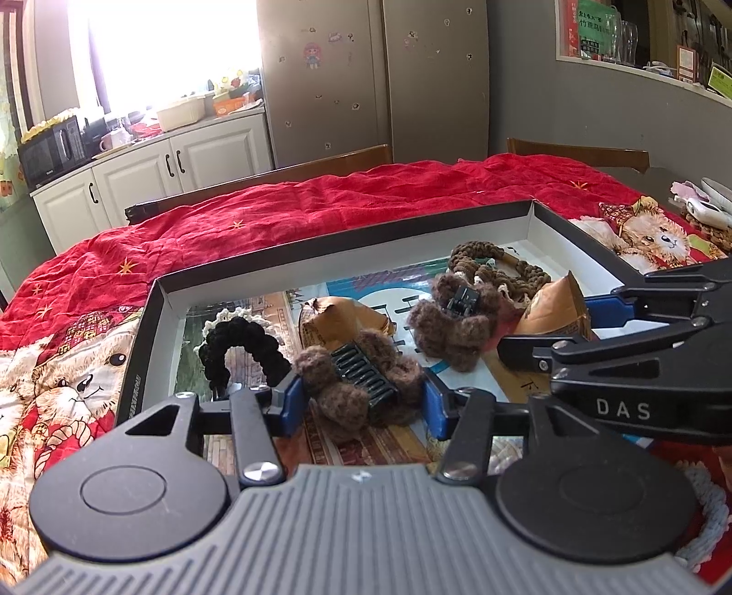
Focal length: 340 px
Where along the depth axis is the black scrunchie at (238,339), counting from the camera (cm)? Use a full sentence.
The estimated depth of the black scrunchie at (238,339) from the camera is 15.8 cm.
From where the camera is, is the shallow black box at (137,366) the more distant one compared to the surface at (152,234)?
No.
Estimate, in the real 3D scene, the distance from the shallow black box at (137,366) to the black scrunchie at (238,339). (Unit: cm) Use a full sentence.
A string stretched from the shallow black box at (137,366) to the black scrunchie at (238,339) would measure 6.7 cm.
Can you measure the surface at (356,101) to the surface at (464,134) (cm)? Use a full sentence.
The direct distance between the surface at (356,101) and the surface at (464,134) works out to 48.2 cm.
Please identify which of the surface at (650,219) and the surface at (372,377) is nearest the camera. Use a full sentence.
In the comparison between the surface at (650,219) and the surface at (372,377), the closer to the camera is the surface at (372,377).
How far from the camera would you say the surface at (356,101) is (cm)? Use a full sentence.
The range from the camera to the surface at (356,101) is 109.8 cm.
